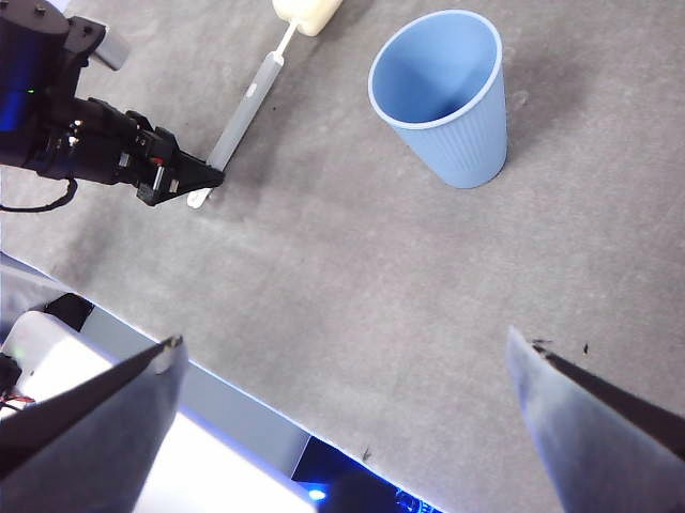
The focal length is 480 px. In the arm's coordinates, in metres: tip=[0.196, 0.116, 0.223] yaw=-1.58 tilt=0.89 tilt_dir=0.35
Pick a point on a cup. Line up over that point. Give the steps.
Cup: pixel (436, 80)
Going straight down, the gripper lands at: (481, 428)
Error right in the picture ≈ 0.005 m (measured parallel to the ground, though from here the point appears left of the landing spot)
Error up in the picture ≈ 0.231 m
Picture right, in the arm's axes = (cos(yaw), sin(yaw)) = (cos(-1.58), sin(-1.58)) = (-0.009, -1.000)
Picture up, in the arm's axes = (-sin(yaw), cos(yaw)) = (1.000, -0.009)
Move = error right · picture right + error up · picture up = 0.005 · (-0.009, -1.000) + 0.231 · (1.000, -0.009) = (0.231, -0.007) m
New position = tip + move = (0.196, 0.116) + (0.231, -0.007) = (0.427, 0.109) m
Distance to move = √(0.231² + (-0.007)²) = 0.231 m
Lined up before the move (within 0.02 m)? 0.231 ≥ 0.02, so no
